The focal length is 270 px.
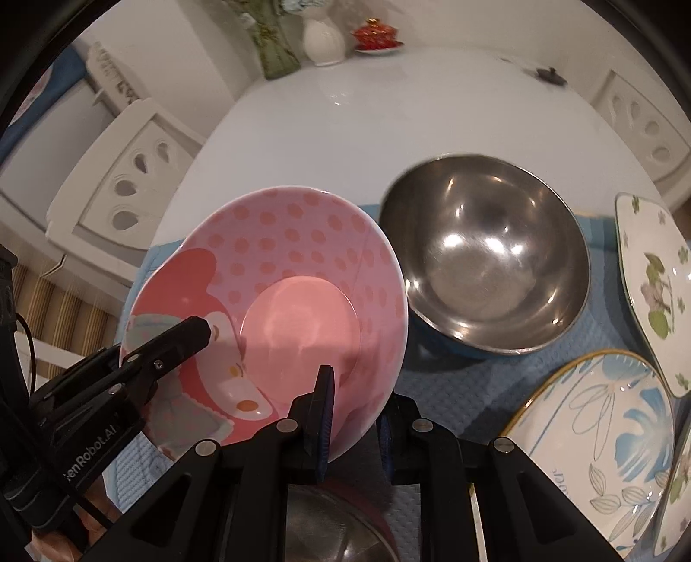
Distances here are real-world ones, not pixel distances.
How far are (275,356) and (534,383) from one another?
0.145m

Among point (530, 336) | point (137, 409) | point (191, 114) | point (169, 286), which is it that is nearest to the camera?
point (137, 409)

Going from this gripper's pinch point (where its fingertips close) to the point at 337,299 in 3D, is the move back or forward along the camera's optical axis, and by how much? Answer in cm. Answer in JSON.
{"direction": "forward", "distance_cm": 2.5}

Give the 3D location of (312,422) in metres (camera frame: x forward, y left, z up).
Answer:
(0.076, 0.011, -0.036)

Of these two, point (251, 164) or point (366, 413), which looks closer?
point (366, 413)

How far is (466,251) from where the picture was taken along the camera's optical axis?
0.137 m

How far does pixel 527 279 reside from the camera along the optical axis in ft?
0.400

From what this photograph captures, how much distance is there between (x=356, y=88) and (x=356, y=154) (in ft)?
0.621

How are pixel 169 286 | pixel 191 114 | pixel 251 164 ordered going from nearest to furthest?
pixel 169 286
pixel 251 164
pixel 191 114

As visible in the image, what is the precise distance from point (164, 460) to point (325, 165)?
0.896 ft

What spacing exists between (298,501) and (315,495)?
0.035 feet

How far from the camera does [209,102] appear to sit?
388mm

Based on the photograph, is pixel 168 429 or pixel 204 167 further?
pixel 204 167

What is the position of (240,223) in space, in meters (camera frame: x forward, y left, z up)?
(0.135, 0.060, 0.046)

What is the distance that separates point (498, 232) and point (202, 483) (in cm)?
17.1

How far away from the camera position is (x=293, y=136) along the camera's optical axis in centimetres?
25.5

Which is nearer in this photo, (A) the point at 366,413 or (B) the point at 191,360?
(A) the point at 366,413

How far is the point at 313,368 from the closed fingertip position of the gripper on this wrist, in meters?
0.027

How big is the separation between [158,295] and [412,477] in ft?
0.487

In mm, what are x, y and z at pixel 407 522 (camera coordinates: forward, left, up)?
(94, -29, -104)

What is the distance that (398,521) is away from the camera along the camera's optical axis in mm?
96

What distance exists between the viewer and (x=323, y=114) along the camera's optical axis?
0.870 ft

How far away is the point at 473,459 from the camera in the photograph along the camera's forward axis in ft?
0.205

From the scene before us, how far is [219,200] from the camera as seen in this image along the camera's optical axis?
0.235 meters

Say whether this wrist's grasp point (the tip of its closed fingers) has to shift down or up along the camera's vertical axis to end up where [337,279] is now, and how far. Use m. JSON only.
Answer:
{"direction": "up", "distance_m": 0.052}

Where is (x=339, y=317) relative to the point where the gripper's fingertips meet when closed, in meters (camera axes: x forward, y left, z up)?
(0.021, 0.006, 0.030)

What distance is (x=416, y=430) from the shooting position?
72 millimetres
